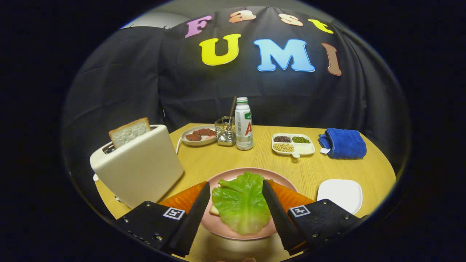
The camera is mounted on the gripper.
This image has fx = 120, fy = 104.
In the camera's view, should the gripper head left or right to get from the bottle @ (244, 123) to the cream toaster?
Left

To crop this photo so the bottle @ (244, 123) is cut out but the cream toaster stays in, which side should be trimmed: left or right?
Right

